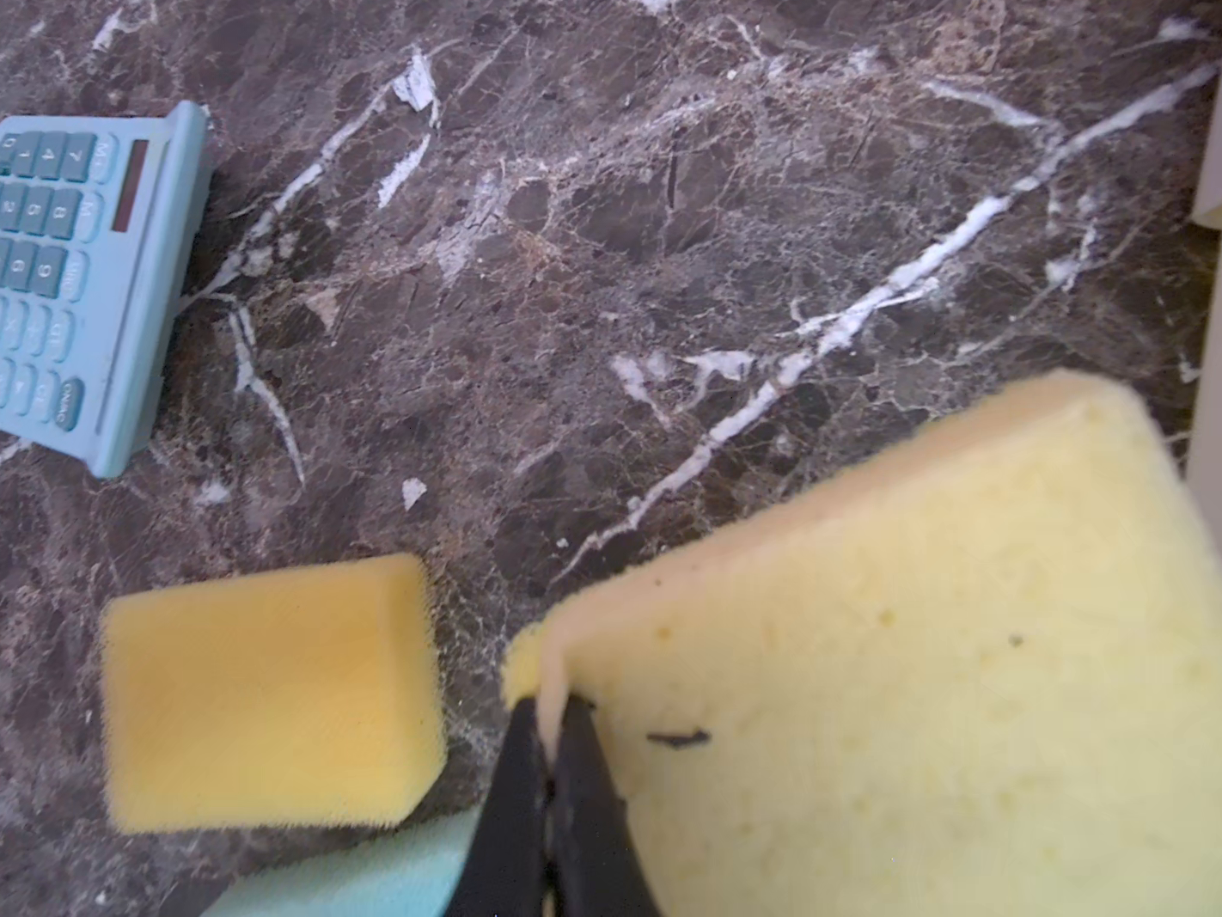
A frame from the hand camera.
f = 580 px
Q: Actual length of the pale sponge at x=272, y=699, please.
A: 4.3 inches
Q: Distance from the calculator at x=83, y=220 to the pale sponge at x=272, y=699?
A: 7.0 inches
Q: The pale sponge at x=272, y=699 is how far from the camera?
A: 7.0 inches
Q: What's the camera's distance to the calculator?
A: 8.5 inches
